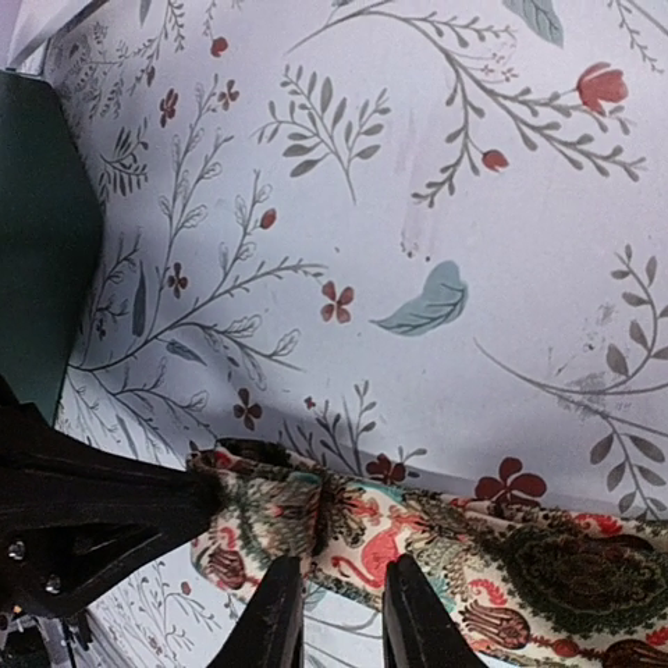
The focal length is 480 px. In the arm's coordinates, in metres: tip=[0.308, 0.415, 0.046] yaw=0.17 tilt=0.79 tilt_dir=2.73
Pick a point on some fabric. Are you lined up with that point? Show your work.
Fabric: pixel (543, 587)
Where the gripper would land if it went straight down: (411, 529)
Offset right in the image ≈ 0.036 m
Offset up in the image ≈ -0.006 m
Image right, in the arm's axes = (cos(yaw), sin(yaw)) = (cos(0.17), sin(0.17)) = (0.986, 0.169)
Image up, in the arm's axes = (-sin(yaw), cos(yaw)) = (-0.169, 0.986)
Move = offset right × image right + offset up × image up = 0.036 × (0.986, 0.169) + (-0.006) × (-0.169, 0.986) = (0.037, 0.000) m
Target = tip + move = (0.308, 0.415) + (0.037, 0.000) = (0.345, 0.415) m
Length of the move = √(0.037² + 0.000²) = 0.037 m
Lined up (within 0.02 m)? 0.037 ≥ 0.02, so no
